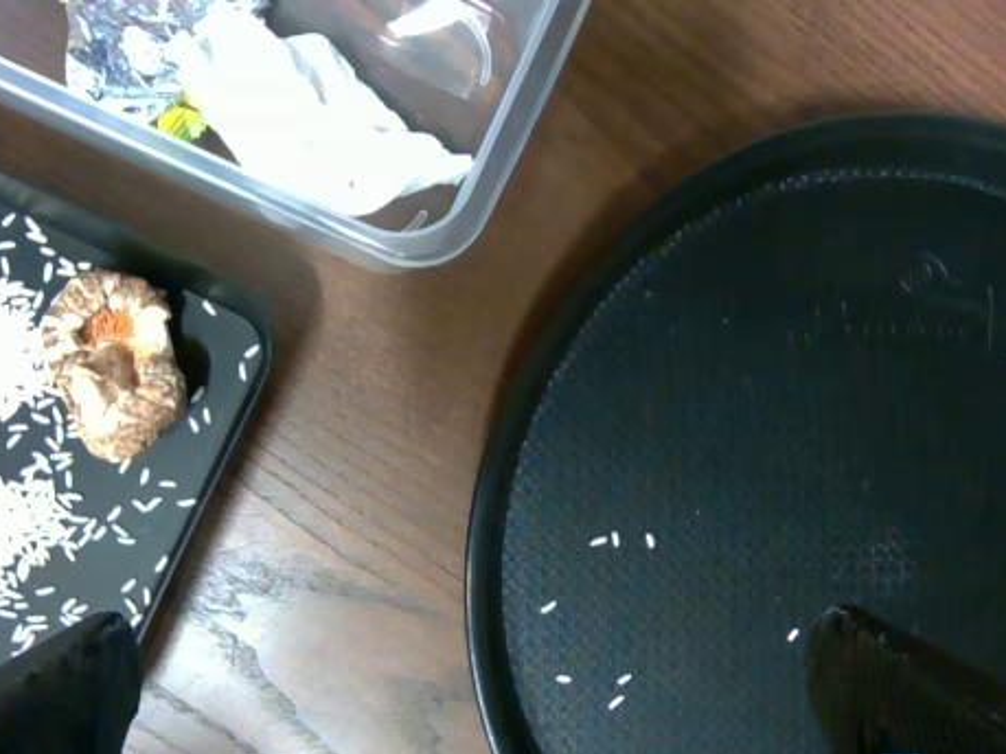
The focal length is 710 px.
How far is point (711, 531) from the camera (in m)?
0.284
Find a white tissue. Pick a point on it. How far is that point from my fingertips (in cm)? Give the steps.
Where the fingertips would meet: at (470, 647), depth ~ 9.5 cm
White tissue: at (323, 143), depth ~ 24.5 cm
Ahead = object depth - fingertip depth = 24.5 - 9.5 = 15.0 cm
Right of the fingertips ~ -5.2 cm
Down from the fingertips ~ -12.1 cm
Total distance = sqrt(ahead**2 + right**2 + down**2) = sqrt(15.0**2 + (-5.2)**2 + (-12.1)**2) = 20.0 cm
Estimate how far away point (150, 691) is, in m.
0.261
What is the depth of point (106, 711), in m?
0.087
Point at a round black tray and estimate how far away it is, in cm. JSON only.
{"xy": [838, 406], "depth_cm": 29.1}
